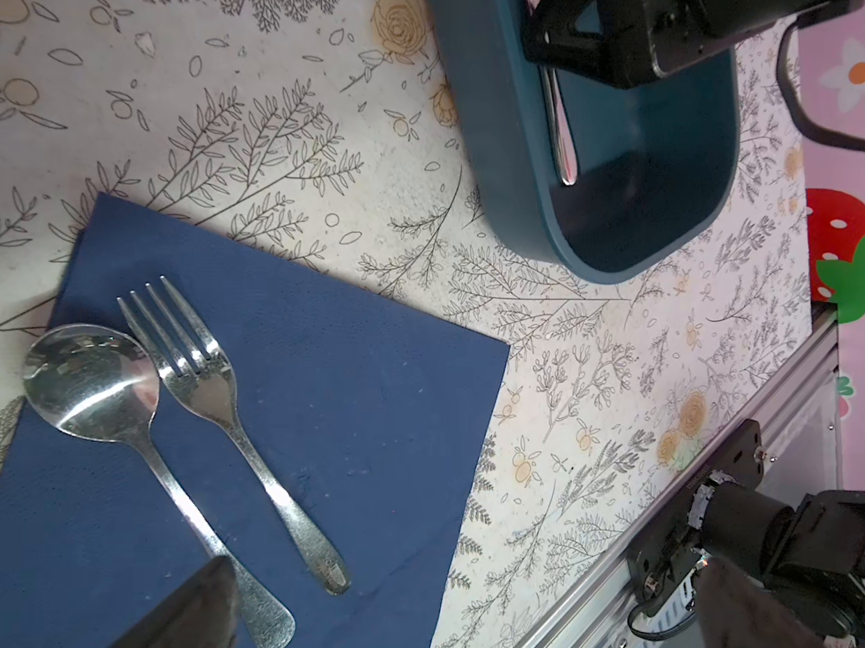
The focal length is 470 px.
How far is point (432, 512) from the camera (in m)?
0.262
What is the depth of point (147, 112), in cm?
17.3
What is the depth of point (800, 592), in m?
0.324
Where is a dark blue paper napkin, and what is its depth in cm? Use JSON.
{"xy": [367, 382], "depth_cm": 23.1}
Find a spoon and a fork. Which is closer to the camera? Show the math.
Spoon: pixel (88, 373), depth ≈ 16.1 cm
Fork: pixel (200, 378), depth ≈ 19.0 cm
Comparison: 16.1 < 19.0
Closer: spoon
